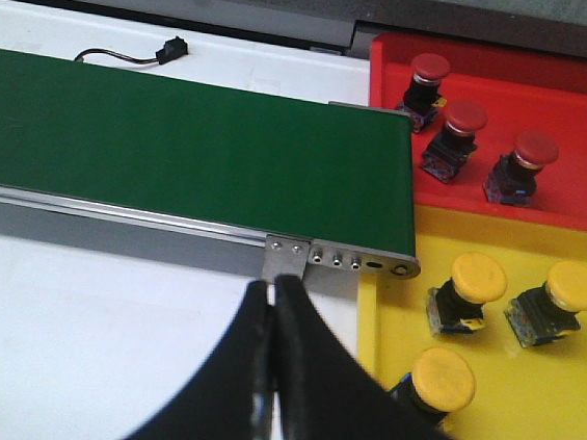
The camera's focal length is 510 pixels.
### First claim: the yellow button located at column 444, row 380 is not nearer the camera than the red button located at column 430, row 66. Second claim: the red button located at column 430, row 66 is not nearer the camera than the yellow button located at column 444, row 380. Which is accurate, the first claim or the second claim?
The second claim

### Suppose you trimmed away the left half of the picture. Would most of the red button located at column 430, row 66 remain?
Yes

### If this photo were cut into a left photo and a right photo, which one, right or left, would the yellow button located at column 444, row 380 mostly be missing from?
Left

